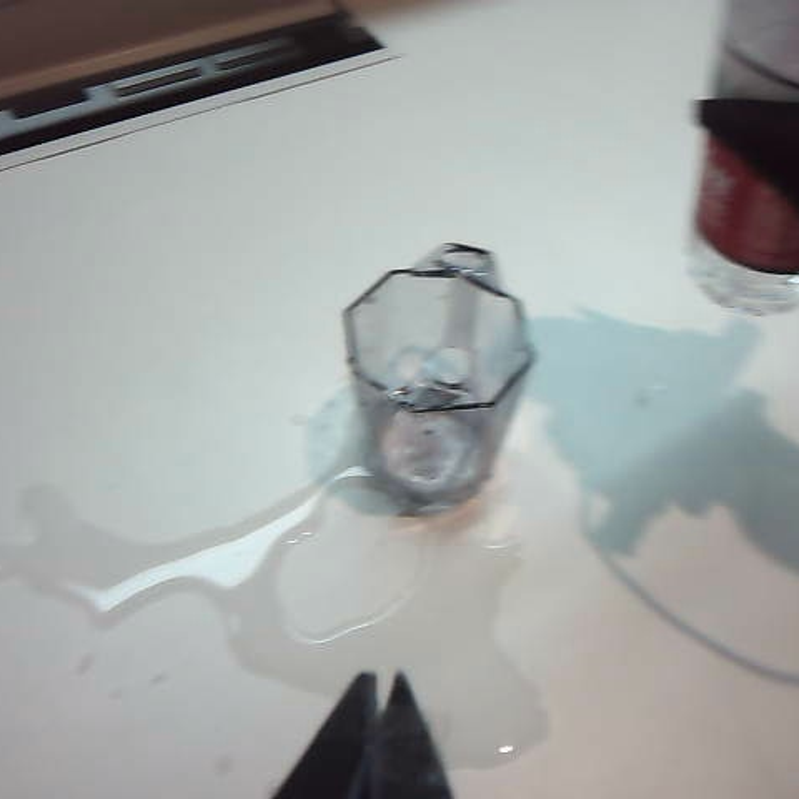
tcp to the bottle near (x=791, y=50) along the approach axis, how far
around 20.7 centimeters

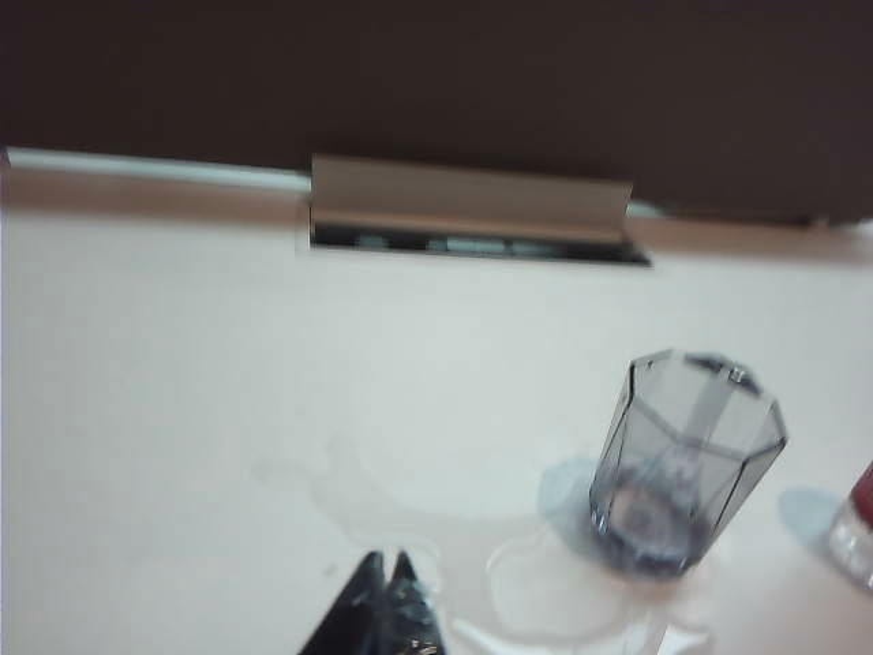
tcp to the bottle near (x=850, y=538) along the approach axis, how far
around 22.2 centimeters

